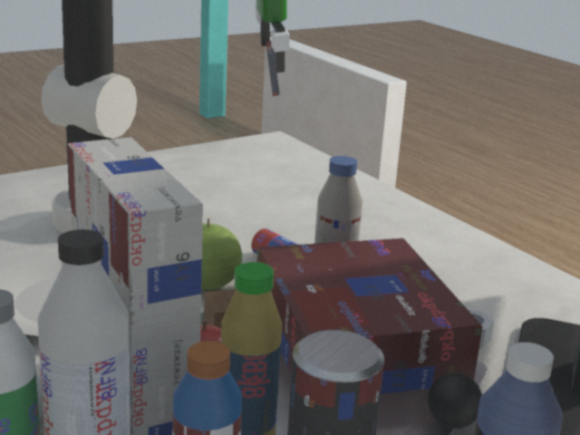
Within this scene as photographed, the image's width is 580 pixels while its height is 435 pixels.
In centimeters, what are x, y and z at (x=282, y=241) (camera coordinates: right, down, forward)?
(-0.9, 2.8, 103.2)

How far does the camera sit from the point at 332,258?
36.40 inches

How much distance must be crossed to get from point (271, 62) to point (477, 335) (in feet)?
2.429

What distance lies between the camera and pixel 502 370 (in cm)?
86.4

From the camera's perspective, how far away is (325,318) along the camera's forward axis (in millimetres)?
809

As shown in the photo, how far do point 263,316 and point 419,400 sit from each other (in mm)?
203

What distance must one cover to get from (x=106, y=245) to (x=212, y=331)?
14.4cm

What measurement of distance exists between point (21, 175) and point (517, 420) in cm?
86.8

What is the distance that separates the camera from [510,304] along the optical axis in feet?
3.250

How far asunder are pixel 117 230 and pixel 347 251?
335 mm

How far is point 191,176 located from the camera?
1300 millimetres

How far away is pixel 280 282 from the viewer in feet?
2.854

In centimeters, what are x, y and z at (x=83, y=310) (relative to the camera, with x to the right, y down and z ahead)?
(-13.9, 6.3, 61.1)

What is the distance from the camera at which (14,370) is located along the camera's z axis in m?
0.633

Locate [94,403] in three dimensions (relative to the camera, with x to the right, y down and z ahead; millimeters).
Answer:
(-136, 130, 633)

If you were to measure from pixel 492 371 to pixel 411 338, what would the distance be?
0.379 ft

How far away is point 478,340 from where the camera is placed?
81.8 cm

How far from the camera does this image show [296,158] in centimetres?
139.9
